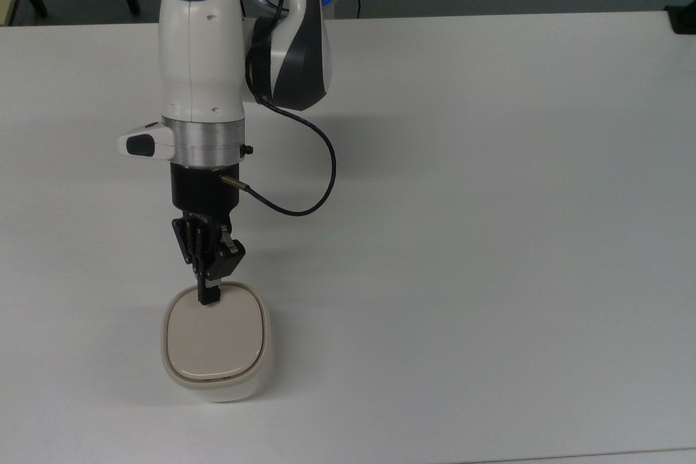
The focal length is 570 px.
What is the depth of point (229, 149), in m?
0.613
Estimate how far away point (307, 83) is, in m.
0.654
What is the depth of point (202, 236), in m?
0.652
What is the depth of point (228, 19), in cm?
56.9
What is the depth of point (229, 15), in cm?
56.9
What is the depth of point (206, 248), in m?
0.662
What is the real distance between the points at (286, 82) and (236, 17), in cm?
9.7
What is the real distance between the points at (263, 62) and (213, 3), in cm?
9.9
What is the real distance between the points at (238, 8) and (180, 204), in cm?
21.5
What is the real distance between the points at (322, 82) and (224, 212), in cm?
19.0
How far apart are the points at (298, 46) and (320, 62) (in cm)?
3.2
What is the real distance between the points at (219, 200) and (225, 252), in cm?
5.8
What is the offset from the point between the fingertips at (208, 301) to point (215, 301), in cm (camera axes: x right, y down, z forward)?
1.1, -0.2, -0.9
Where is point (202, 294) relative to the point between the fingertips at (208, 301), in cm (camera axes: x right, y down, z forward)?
-0.4, -1.0, -1.4
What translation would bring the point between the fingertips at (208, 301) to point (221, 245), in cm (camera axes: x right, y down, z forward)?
2.6, -7.0, -4.8
